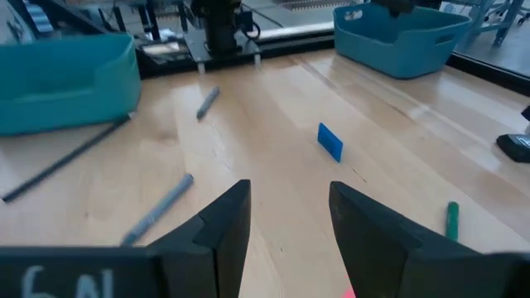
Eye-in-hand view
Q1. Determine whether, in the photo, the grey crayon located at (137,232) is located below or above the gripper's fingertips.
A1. below

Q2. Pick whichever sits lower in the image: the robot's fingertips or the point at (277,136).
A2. the robot's fingertips

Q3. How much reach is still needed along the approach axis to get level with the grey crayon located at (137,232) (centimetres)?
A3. 8.6 cm

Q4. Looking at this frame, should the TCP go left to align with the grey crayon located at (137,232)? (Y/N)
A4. Y

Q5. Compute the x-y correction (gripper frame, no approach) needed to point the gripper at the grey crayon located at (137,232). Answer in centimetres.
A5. left 11.6 cm and down 8.7 cm

